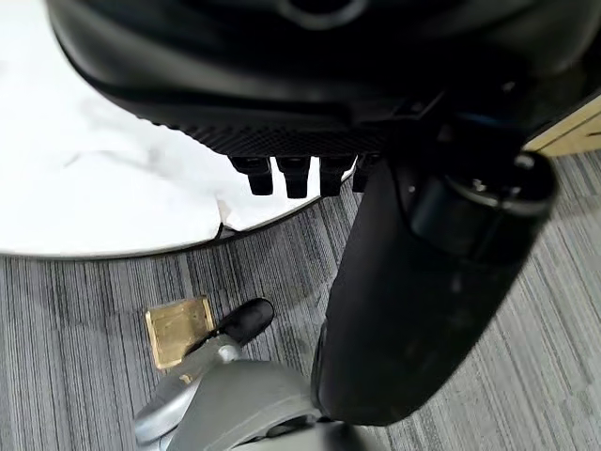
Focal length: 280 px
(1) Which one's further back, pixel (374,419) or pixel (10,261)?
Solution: Pixel (10,261)
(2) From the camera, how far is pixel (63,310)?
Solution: 22.1 inches
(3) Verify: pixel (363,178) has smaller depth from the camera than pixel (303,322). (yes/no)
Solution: Yes
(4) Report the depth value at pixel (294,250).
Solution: 26.7 inches
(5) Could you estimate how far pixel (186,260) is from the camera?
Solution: 24.5 inches
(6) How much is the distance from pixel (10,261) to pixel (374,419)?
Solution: 31.4 inches
